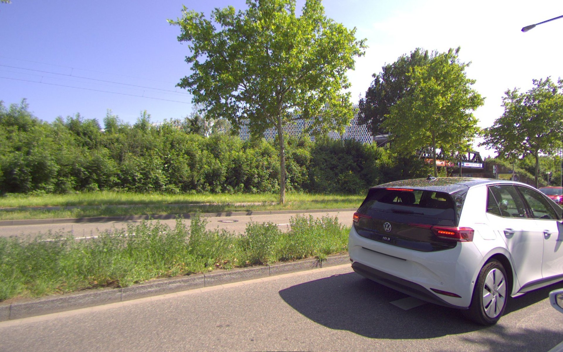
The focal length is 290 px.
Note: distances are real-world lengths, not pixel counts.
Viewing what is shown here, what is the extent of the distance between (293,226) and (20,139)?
2661 cm

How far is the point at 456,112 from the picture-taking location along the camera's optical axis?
2254 centimetres

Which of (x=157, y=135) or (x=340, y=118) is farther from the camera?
(x=157, y=135)

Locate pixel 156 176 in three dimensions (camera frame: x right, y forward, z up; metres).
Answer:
(-9.86, 22.34, 0.11)

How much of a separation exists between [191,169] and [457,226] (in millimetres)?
23694

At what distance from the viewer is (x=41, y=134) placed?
21.3 meters

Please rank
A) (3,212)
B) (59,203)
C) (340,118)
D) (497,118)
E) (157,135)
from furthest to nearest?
(497,118) > (157,135) > (340,118) > (59,203) > (3,212)

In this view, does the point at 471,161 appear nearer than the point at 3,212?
No

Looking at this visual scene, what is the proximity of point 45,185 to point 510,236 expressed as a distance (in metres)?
24.1

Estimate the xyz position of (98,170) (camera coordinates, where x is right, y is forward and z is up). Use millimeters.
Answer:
(-13555, 21134, 527)

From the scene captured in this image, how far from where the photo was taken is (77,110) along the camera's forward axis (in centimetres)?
2535

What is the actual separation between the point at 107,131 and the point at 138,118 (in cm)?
305

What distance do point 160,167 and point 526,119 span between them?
3643cm

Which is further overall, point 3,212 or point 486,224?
point 3,212

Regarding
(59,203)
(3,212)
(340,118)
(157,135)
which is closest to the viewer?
(3,212)

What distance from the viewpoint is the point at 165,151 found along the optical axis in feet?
85.1

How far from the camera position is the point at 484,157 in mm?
65187

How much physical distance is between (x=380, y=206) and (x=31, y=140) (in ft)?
76.5

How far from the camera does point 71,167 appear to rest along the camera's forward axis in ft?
67.8

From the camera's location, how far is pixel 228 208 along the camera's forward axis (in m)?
12.8

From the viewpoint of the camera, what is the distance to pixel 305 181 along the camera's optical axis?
2975 centimetres

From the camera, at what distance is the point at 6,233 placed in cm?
742

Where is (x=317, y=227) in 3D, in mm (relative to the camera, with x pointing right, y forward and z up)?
(773, 6569, -1072)
